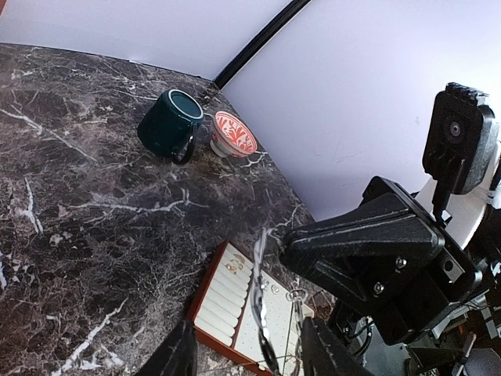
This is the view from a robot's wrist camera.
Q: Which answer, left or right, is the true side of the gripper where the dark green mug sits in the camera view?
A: left
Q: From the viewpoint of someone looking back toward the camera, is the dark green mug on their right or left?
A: right
